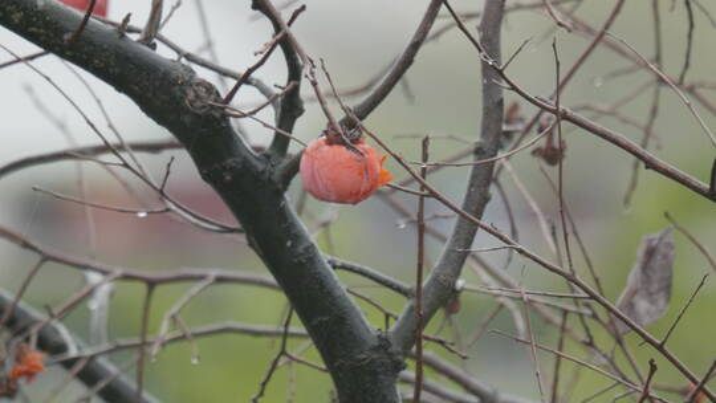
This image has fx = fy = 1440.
Prompt: Please work out how wide the dried brown leaf is. (in metres)
Response: 0.034 m.

Prompt: How long is the orange persimmon at (342,171) from one end to the other, in metres?
Response: 0.061 m.

Prompt: Figure out the length of the dried brown leaf. (in metres)
Response: 0.086 m.

Prompt: Give the depth of the dried brown leaf relative to the camera. (in metres)
Response: 1.119 m.

Prompt: Give me the range from the camera to the orange persimmon at (342,171). (in metres)
Response: 0.962 m.

